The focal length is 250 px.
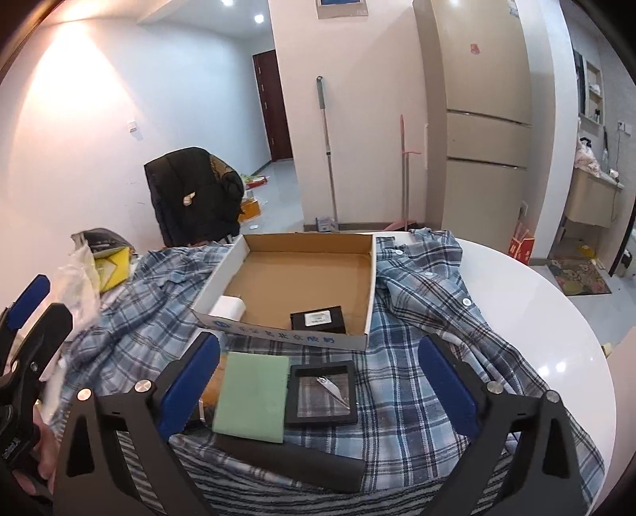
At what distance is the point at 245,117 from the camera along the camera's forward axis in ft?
10.597

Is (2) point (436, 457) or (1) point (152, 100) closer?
(2) point (436, 457)

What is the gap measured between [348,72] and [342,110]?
10.94 inches

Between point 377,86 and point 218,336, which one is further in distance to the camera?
point 377,86

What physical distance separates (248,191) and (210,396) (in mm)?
2415

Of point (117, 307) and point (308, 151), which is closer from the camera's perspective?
point (117, 307)

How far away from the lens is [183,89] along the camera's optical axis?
182.7 cm

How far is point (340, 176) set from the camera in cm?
166.1

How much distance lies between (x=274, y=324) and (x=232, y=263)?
0.147m

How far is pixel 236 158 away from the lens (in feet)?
10.219

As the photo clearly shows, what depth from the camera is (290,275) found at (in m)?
0.396

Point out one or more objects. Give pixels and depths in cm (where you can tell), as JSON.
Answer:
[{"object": "blue plaid shirt", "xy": [417, 302], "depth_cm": 28.2}, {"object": "round white table", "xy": [549, 318]}, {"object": "white charger", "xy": [231, 308], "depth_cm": 32.2}, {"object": "shallow cardboard box", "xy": [370, 294]}, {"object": "black labelled box", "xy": [318, 320], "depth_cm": 29.9}]

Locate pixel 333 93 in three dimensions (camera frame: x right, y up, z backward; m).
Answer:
(0.109, 1.125, -1.305)

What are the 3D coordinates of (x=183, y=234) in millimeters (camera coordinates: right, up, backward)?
(-919, 212, -1491)

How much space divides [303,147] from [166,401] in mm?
1753

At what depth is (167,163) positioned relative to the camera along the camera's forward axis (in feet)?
4.059

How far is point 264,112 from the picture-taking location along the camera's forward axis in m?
3.735

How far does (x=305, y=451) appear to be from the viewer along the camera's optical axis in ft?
0.589
